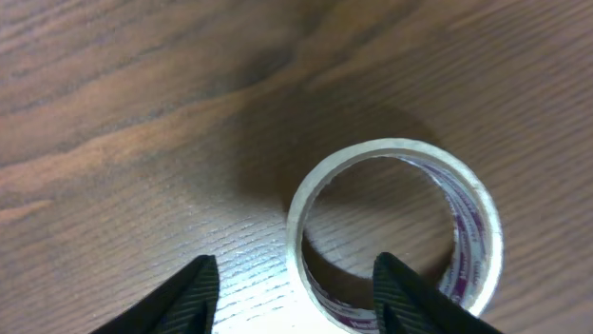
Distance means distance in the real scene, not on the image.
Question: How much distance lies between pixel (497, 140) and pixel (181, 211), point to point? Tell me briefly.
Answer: Around 0.159 metres, point to point.

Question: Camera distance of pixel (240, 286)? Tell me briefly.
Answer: 0.152 metres from the camera.

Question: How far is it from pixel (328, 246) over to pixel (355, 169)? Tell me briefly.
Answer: Around 0.040 metres, point to point.

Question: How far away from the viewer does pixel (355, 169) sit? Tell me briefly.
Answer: 0.151 metres or so.

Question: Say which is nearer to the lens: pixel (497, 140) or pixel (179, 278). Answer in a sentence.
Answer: Pixel (179, 278) is closer.

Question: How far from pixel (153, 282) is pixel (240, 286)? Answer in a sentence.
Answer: That's roughly 0.043 metres.

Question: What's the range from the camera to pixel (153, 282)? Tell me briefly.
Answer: Roughly 0.152 metres from the viewpoint.

